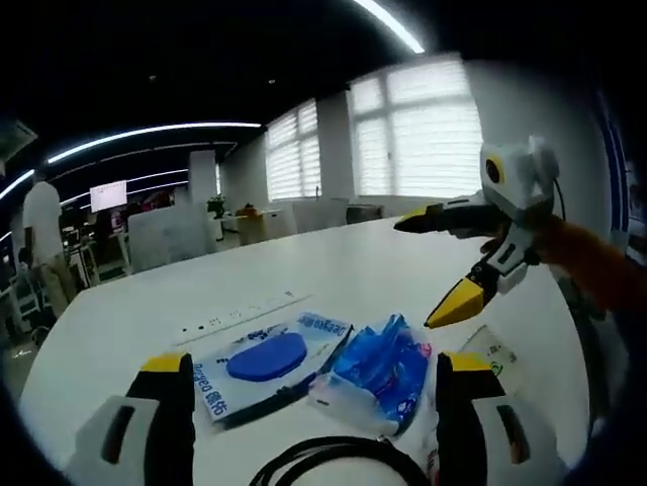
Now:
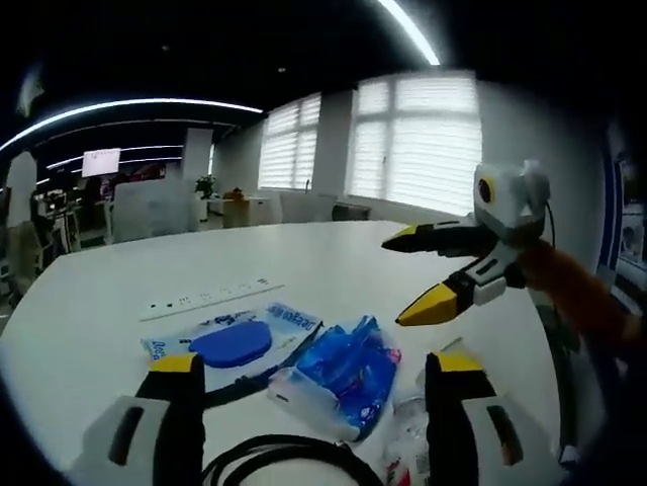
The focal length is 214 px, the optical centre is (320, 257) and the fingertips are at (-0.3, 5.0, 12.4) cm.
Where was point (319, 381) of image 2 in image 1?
[357, 382]
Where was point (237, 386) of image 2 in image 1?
[278, 396]
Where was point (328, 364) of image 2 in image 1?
[364, 366]
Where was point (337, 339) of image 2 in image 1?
[368, 341]
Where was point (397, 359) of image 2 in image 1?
[428, 353]
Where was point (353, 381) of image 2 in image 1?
[388, 379]
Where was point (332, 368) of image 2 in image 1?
[367, 368]
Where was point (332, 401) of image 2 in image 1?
[370, 400]
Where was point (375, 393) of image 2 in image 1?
[410, 388]
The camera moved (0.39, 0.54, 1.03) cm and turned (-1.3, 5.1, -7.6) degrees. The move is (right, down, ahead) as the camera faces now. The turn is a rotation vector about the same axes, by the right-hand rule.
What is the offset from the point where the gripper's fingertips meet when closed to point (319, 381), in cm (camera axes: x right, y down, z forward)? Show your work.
In image 1: (357, 382)
Lens distortion: too large to triangulate
Estimated depth ≈ 14.6 cm
Right of the camera ≈ 0.0 cm
Down from the camera ≈ 9.6 cm
Offset = (right, down, depth) - fingertips = (0.0, 9.6, 14.6) - (-0.3, 5.0, 12.4) = (0.3, 4.6, 2.2) cm
Between the fingers? no
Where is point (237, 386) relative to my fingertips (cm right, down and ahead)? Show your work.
In image 1: (278, 396)
Lens distortion: too large to triangulate
Estimated depth ≈ 16.8 cm
Right of the camera ≈ -8.0 cm
Down from the camera ≈ 12.4 cm
Offset = (right, down, depth) - fingertips = (-8.0, 12.4, 16.8) - (-0.3, 5.0, 12.4) = (-7.7, 7.4, 4.4) cm
Between the fingers? no
